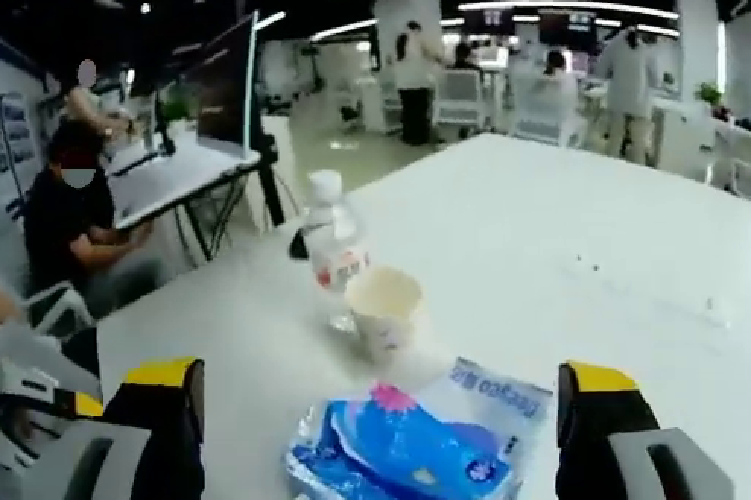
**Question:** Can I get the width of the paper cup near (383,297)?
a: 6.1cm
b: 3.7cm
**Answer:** a

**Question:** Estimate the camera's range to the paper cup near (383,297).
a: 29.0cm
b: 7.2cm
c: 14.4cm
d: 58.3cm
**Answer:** a

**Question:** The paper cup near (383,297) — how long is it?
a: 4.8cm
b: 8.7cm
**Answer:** b

